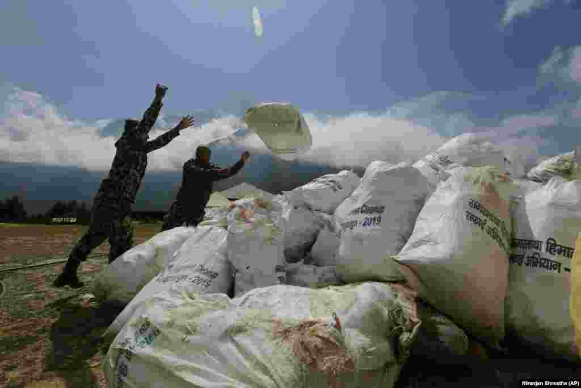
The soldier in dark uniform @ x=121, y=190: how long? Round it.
approximately 207 centimetres
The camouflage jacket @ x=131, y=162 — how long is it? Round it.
approximately 110 centimetres
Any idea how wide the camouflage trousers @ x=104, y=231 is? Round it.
approximately 49 centimetres
